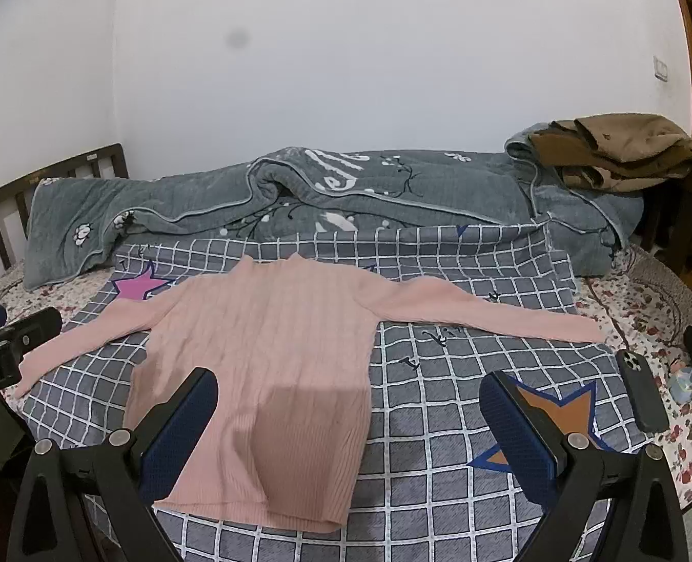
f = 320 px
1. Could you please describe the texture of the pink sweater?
Ribbed, cable-like knit
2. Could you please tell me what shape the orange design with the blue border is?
A five-pointed star
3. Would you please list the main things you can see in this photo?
I can see a pink sweater, a checked cloth, a rolled grey-green blanket, a folded brown garment, a phone, and black gripper fingers on a bed.
4. Guess how far the sheet located at (435, 446) is from the lens. Measure in cm. Answer in JSON.
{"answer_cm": 28.1}
5. Find the depth of the surface at (299, 383). Measure in cm. Answer in JSON.
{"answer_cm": 35.6}
6. What's the camera depth reading for the surface at (582, 178)? Measure in cm. Answer in JSON.
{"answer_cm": 51.1}
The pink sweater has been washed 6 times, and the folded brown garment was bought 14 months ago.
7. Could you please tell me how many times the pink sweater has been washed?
The pink sweater has been washed 6 times.
8. The surface at (218, 510) closer than 50 centimetres to the lens? Answer in JSON.
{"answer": true}
